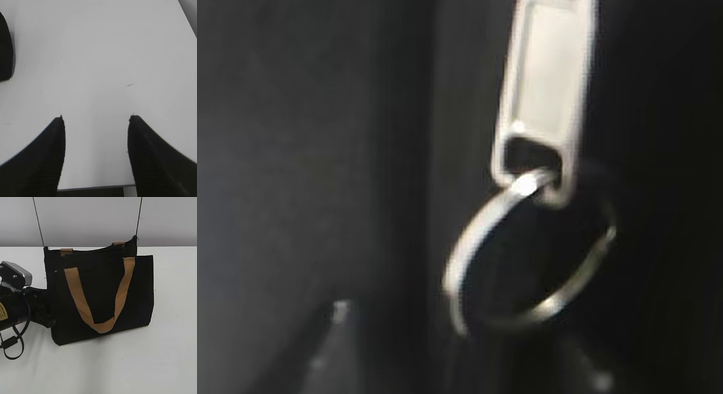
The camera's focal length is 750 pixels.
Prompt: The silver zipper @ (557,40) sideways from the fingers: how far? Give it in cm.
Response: Right 1.2 cm.

